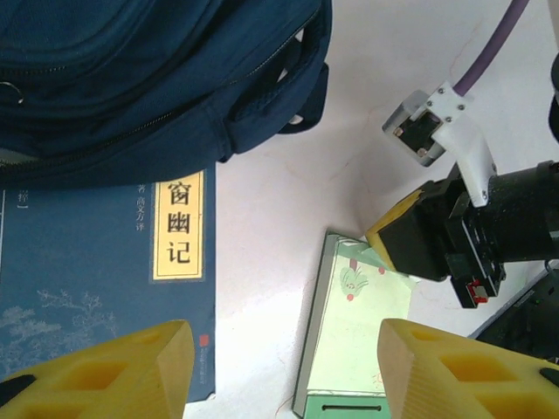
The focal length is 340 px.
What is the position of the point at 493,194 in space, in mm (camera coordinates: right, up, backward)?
(129, 8, -205)

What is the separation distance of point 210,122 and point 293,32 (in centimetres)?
6.2

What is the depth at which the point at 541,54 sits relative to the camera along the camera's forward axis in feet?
1.593

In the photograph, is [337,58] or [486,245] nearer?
[486,245]

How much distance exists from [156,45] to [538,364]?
0.170 meters

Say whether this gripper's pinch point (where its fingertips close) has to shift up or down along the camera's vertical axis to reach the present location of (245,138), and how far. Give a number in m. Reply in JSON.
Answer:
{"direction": "up", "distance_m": 0.075}

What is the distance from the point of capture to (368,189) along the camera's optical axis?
1.030 feet

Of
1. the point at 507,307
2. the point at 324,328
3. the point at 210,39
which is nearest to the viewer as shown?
the point at 210,39

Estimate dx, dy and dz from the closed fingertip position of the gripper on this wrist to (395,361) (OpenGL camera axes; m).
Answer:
(0.026, -0.002, 0.012)

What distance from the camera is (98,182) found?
0.187m

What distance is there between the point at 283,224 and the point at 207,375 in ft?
0.389

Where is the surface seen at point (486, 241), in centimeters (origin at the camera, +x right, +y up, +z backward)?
(12.5, -2.1, -20.6)

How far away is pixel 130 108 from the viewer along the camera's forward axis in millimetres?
164

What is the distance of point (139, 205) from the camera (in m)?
0.211

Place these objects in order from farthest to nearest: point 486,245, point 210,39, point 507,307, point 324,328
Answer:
point 507,307 > point 324,328 > point 486,245 > point 210,39

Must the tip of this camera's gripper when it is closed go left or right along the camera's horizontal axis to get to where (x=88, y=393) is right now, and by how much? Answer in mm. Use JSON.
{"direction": "left", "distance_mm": 35}

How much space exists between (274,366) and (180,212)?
13.8 centimetres

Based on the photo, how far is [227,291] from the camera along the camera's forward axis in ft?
0.804

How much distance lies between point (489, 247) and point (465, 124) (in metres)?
0.076

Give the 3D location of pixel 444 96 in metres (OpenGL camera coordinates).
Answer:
(0.094, 0.064, -0.195)

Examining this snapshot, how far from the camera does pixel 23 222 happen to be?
0.184 meters

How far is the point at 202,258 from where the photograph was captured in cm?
22.8

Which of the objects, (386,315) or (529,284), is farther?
(529,284)

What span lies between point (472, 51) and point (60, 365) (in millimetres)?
487

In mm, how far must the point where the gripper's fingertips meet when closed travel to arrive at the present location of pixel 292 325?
185

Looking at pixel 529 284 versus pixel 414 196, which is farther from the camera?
pixel 529 284

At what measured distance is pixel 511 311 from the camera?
0.406m
